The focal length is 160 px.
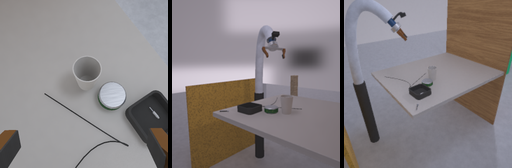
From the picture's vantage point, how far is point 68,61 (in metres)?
0.535

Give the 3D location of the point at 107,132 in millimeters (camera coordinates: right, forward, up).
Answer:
(70, 454, -142)

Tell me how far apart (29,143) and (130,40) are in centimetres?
47.8

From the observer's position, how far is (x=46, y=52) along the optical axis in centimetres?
54.6

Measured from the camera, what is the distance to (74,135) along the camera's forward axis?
451 mm

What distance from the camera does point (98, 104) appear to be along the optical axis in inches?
19.01

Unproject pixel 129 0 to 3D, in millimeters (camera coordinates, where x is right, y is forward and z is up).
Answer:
(444, 1470, 813)

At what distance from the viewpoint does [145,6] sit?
1442mm

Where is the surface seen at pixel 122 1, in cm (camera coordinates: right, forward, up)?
(37.2, 146.3, 79.5)

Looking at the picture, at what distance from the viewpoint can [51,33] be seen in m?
0.575

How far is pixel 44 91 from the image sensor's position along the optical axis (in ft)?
1.632

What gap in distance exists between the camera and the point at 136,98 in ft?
1.605

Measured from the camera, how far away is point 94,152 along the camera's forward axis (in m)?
0.435
